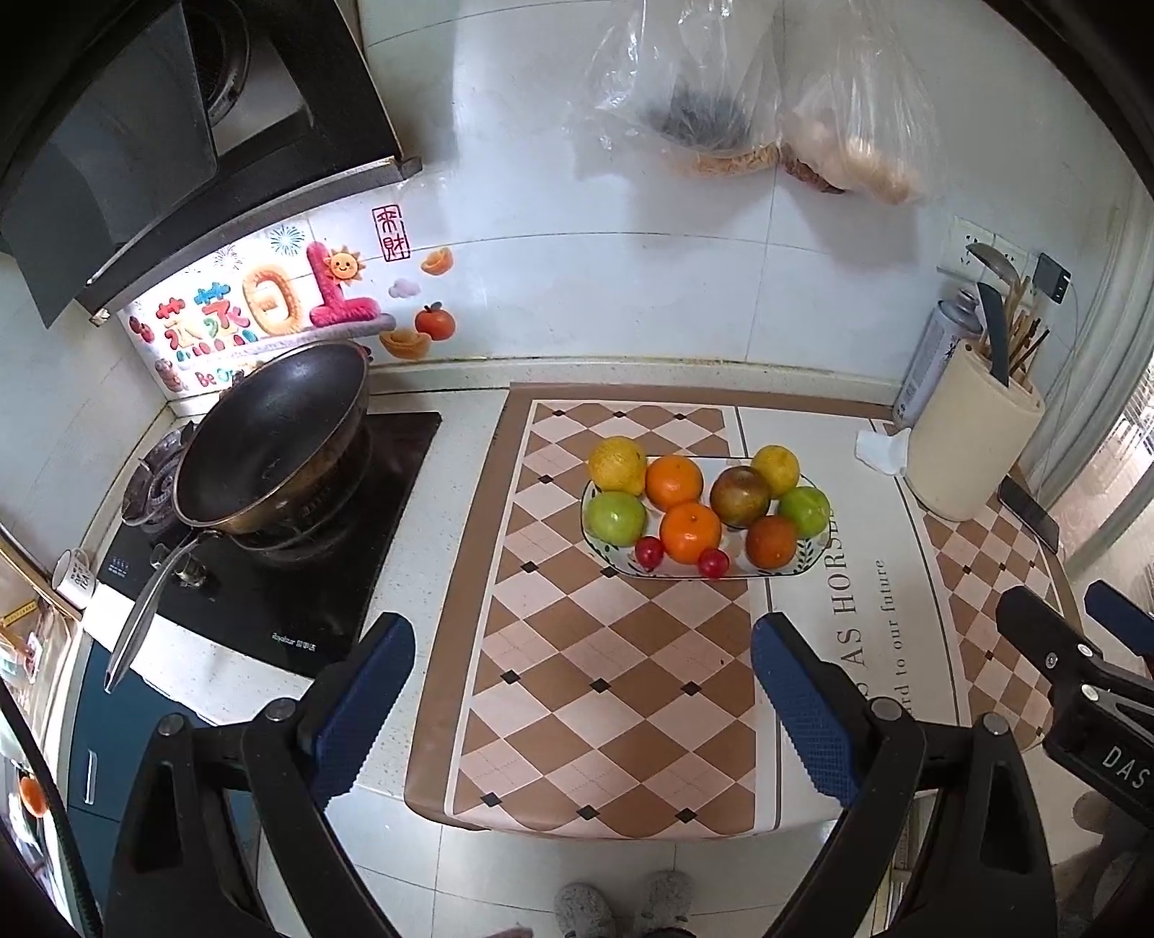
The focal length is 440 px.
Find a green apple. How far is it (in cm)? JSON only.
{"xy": [614, 516], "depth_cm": 43.1}
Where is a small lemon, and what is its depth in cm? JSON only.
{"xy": [619, 464], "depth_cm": 44.6}
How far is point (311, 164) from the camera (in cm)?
31.1
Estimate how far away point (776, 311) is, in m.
0.523
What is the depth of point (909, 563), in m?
0.421
